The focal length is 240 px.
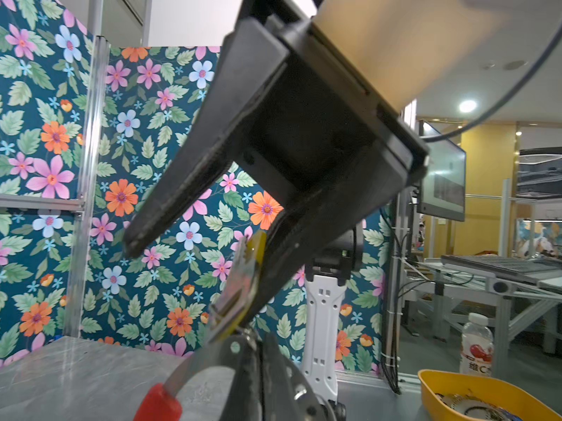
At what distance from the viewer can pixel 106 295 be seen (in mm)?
752

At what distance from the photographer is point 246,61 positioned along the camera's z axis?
0.257 feet

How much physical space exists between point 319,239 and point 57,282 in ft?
3.164

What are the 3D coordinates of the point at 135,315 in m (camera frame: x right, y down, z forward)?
(-0.488, 0.327, 0.747)

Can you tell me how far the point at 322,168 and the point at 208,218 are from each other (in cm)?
69.4

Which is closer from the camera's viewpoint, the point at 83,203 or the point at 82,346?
the point at 82,346

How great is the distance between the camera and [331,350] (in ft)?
1.236

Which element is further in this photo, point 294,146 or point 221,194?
point 221,194

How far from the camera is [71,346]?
0.644 m

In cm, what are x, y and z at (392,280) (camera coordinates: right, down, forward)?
(31.4, 18.7, 69.6)

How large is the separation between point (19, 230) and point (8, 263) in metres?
0.082

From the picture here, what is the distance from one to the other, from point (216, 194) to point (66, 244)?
0.509m

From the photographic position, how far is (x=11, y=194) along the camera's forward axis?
0.549 metres

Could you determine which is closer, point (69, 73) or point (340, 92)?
point (340, 92)

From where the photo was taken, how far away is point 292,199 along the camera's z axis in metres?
0.128

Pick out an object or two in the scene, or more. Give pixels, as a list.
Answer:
- yellow key [244,281]
- keyring [158,402]

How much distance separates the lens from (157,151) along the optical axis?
765mm

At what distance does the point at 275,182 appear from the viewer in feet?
0.425
